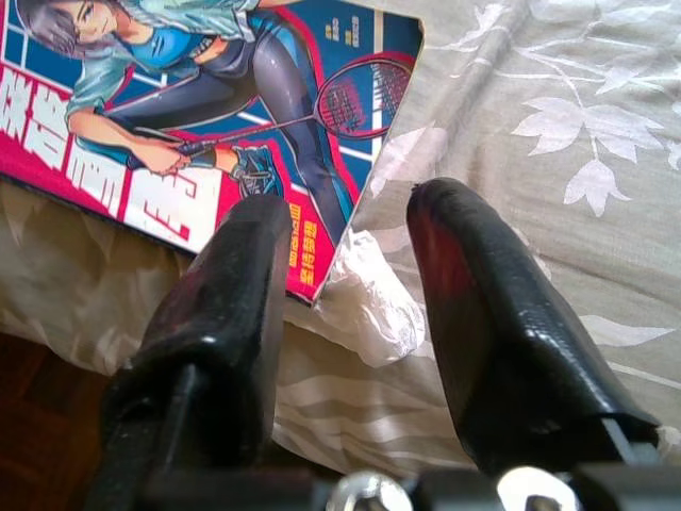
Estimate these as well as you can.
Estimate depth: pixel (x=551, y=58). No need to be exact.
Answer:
23cm
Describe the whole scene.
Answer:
A two-fingered gripper reaches over a pale fabric surface printed with a leaf pattern. At the upper left lies a colourful book or magazine whose illustrated cover shows a person holding a racket, and a crumpled white, plastic-like item sits beside it. A dark brown floor shows in the lower left corner.
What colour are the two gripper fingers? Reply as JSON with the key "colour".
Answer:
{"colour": "black"}
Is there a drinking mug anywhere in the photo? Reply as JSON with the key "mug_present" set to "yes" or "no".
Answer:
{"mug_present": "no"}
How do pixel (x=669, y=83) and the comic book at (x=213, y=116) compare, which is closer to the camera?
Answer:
the comic book at (x=213, y=116)
